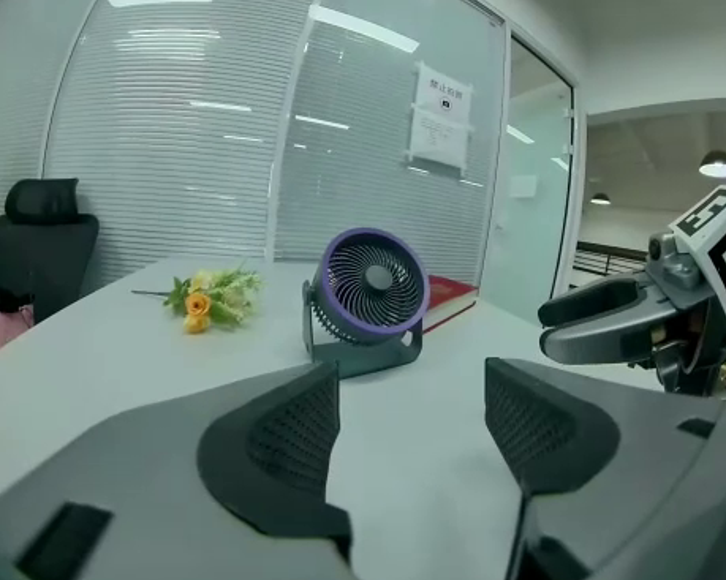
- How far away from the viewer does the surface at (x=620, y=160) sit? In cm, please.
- Roughly 152.3 cm.
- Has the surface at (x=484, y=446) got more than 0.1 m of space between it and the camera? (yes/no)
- Yes.
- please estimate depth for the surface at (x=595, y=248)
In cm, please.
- 159.9 cm or so.
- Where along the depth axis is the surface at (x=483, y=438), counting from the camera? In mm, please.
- Depth: 218 mm.
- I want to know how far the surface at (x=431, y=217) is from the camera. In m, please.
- About 1.090 m from the camera.
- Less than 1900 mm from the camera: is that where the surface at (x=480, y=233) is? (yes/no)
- Yes.
